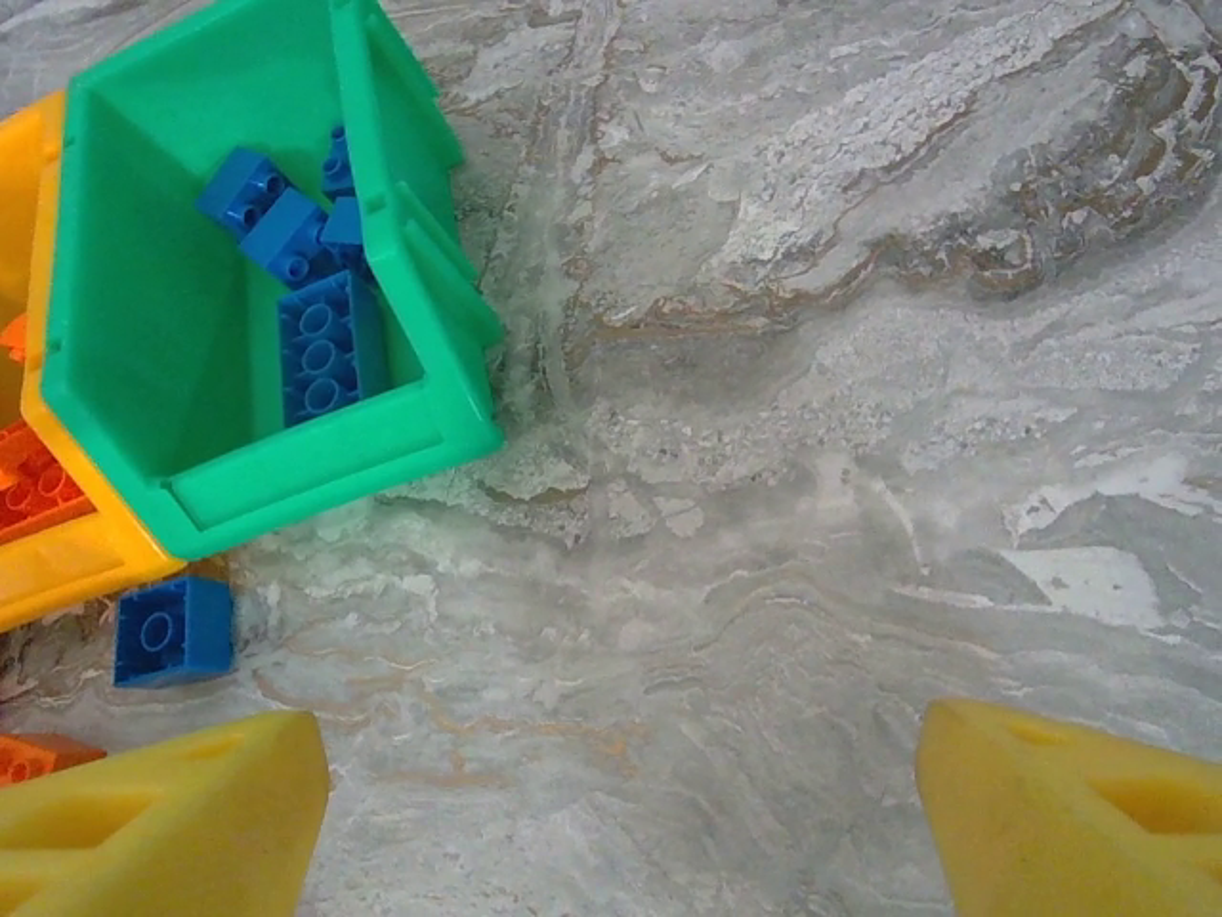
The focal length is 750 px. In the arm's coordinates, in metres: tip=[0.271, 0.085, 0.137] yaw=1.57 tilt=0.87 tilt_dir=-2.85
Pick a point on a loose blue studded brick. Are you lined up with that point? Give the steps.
Loose blue studded brick: pixel (174, 633)
Where the gripper would land if lowered vertically: (771, 748)
Gap right in the image ≈ -0.192 m
Gap up in the image ≈ 0.041 m
Image right, in the arm's axes = (cos(yaw), sin(yaw)) = (cos(1.57), sin(1.57)) = (0.001, 1.000)
Image up, in the arm's axes = (-sin(yaw), cos(yaw)) = (-1.000, 0.001)
Move = gap right × image right + gap up × image up = -0.192 × (0.001, 1.000) + 0.041 × (-1.000, 0.001) = (-0.041, -0.192) m
Target = tip + move = (0.271, 0.085) + (-0.041, -0.192) = (0.230, -0.107) m
Distance to move = √((-0.041)² + (-0.192)²) = 0.196 m
Lined up (within 0.02 m)? 0.196 ≥ 0.02, so no
